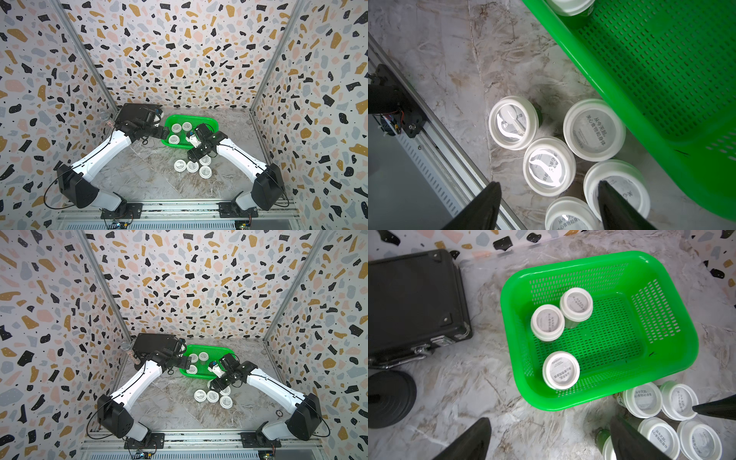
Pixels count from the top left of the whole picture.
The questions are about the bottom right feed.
(1) The black case at pixel (412, 295) right of the gripper?
Solution: No
(2) Gripper frame: the black case at pixel (412, 295)'s up/down offset from the tool axis in cm? Roughly is fine.
Solution: 6 cm up
(3) How far ahead of the fingertips is the black case at pixel (412, 295), measured along the gripper's pointing direction in cm? Roughly is fine.
Solution: 23 cm
